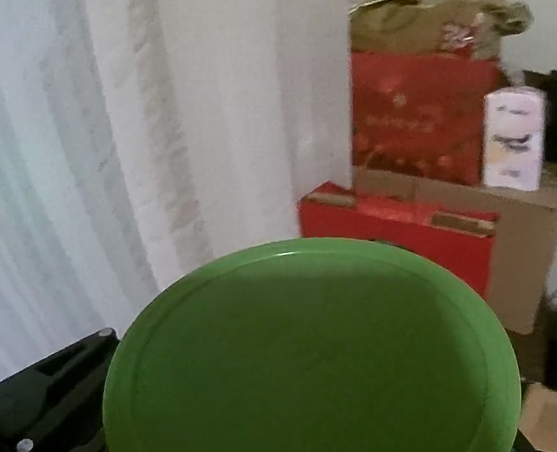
Between the surface at (469, 230) and the surface at (345, 178), what's the distance? Answer: 25.7 cm
How much distance separates the camera from the surface at (345, 178)? Answer: 71.1 cm
Check which of the surface at (529, 176) and the surface at (22, 129) is farther from the camera. Answer: The surface at (529, 176)
What is the distance between the camera and the surface at (135, 382)? Answer: 8.9 cm
How far away does the surface at (522, 290) sit from the point where this was shot? Answer: 58.0 cm
What's the depth of the surface at (69, 382) in this frame? Answer: 13.4 cm
How far off is the surface at (469, 230) from whoever took this picture? Answer: 52.2 cm
